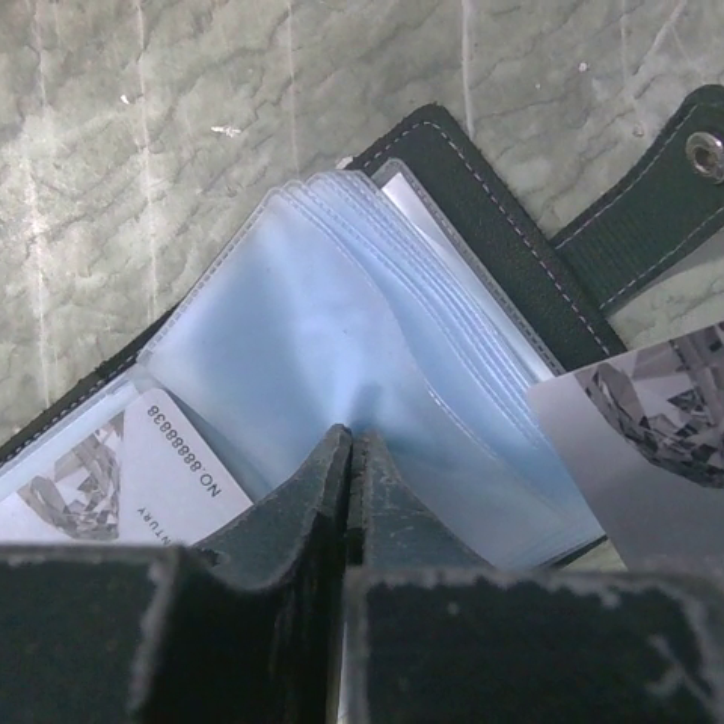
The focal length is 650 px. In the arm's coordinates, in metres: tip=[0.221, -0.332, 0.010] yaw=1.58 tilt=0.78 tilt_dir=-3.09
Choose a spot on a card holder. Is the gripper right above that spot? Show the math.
Card holder: at (490, 204)
Where the gripper would land: (357, 435)
Gap right in the image ≈ 0.030 m
Gap up in the image ≈ 0.054 m
Image right, in the arm's axes = (cos(yaw), sin(yaw)) = (cos(1.58), sin(1.58)) = (-0.009, 1.000)
Image up, in the arm's axes = (-sin(yaw), cos(yaw)) = (-1.000, -0.009)
Move = gap right × image right + gap up × image up = 0.030 × (-0.009, 1.000) + 0.054 × (-1.000, -0.009) = (-0.054, 0.030) m
Target = tip + move = (0.221, -0.332) + (-0.054, 0.030) = (0.167, -0.302) m
Distance to move = √((-0.054)² + 0.030²) = 0.062 m
Lined up (within 0.02 m)? 0.062 ≥ 0.02, so no
